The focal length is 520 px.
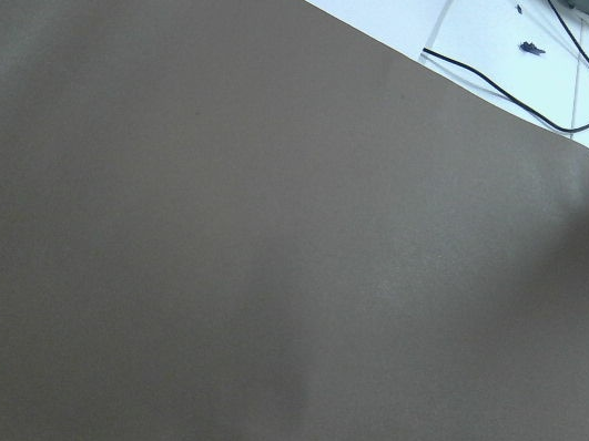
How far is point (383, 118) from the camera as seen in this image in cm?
29.5

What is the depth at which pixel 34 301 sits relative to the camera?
0.194 m

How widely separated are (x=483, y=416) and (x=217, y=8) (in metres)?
0.252

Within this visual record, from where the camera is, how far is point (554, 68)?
1.801 feet

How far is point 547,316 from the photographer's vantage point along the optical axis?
0.876 feet

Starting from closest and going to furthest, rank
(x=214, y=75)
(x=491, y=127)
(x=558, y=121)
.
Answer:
(x=214, y=75) → (x=491, y=127) → (x=558, y=121)

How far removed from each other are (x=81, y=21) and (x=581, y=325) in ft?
0.989

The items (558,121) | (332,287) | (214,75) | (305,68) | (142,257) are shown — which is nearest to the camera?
(142,257)

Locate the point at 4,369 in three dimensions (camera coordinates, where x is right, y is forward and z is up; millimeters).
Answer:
(-103, 180, -53)

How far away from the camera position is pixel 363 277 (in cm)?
24.3

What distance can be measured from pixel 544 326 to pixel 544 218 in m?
0.067

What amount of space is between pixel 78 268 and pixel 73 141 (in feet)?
0.200

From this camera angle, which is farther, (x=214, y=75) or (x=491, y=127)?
(x=491, y=127)

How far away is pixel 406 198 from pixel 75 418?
7.25 inches

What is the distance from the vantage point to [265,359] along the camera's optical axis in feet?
0.694

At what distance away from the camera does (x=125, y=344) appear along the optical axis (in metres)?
0.197

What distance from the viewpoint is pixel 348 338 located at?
0.746 feet

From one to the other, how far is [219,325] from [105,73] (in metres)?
0.135

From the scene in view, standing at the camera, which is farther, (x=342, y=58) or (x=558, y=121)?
(x=558, y=121)

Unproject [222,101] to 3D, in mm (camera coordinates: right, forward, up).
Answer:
(-37, 265, 61)

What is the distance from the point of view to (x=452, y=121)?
312 mm

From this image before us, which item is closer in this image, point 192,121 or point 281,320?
point 281,320

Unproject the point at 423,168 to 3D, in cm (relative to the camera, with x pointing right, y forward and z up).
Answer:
(7.1, 28.7, 2.8)
